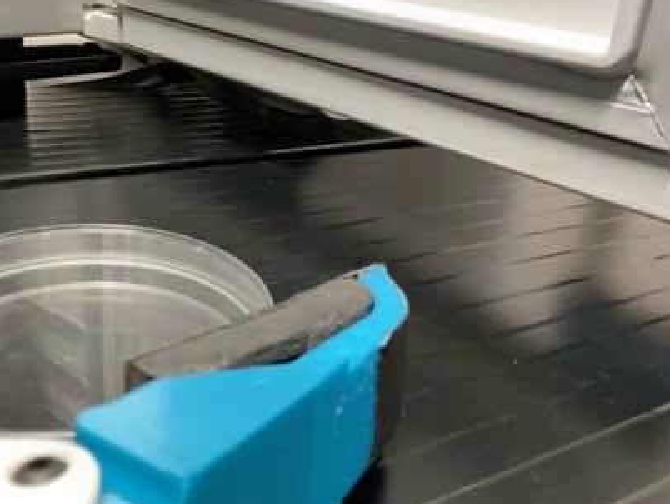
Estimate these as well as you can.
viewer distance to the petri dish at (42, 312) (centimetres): 20.0
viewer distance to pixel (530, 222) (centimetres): 32.3
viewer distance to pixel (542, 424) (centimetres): 19.6
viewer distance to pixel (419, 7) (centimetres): 26.4
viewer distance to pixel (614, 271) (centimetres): 28.7
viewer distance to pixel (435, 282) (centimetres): 26.1
